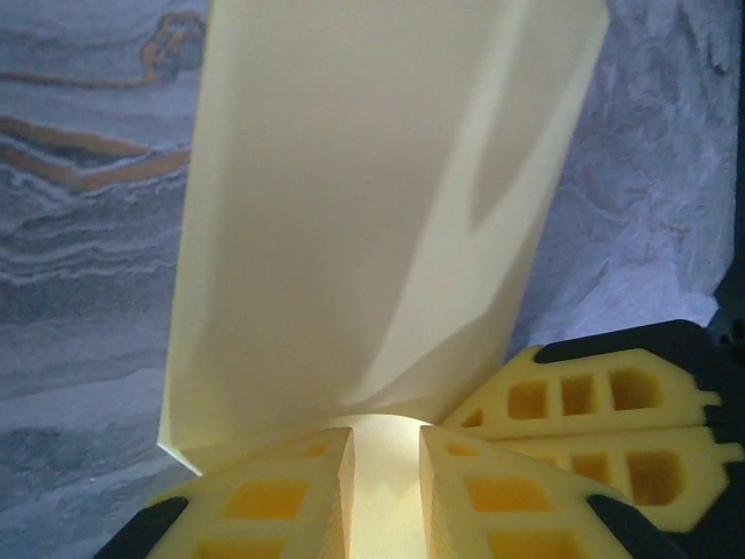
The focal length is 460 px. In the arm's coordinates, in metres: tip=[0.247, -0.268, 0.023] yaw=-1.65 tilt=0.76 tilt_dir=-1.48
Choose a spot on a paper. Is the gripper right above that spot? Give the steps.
Paper: pixel (373, 210)
Going straight down, the gripper lands at: (351, 428)
Gap right in the image ≈ 0.005 m
Gap up in the image ≈ 0.048 m
Image right, in the arm's axes = (cos(yaw), sin(yaw)) = (cos(-1.65), sin(-1.65)) = (-0.079, -0.997)
Image up, in the arm's axes = (-sin(yaw), cos(yaw)) = (0.997, -0.079)
Move = gap right × image right + gap up × image up = 0.005 × (-0.079, -0.997) + 0.048 × (0.997, -0.079) = (0.047, -0.009) m
New position = tip + move = (0.247, -0.268) + (0.047, -0.009) = (0.294, -0.277) m
Length of the move = √(0.047² + (-0.009)²) = 0.048 m
Lined up (within 0.02 m)? 0.048 ≥ 0.02, so no
